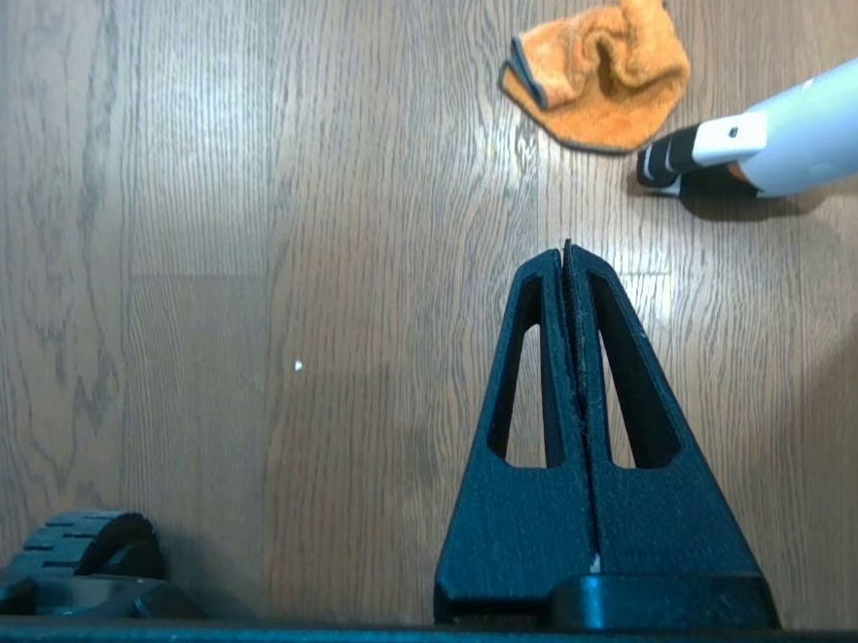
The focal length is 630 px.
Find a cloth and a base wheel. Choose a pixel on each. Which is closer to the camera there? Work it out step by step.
Cloth: at (603, 69), depth ≈ 58.3 cm
Base wheel: at (83, 542), depth ≈ 46.2 cm
Compare the depths: 46.2 < 58.3
Answer: base wheel
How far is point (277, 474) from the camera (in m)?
0.571
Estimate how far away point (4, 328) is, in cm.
57.6
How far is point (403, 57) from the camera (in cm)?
60.6
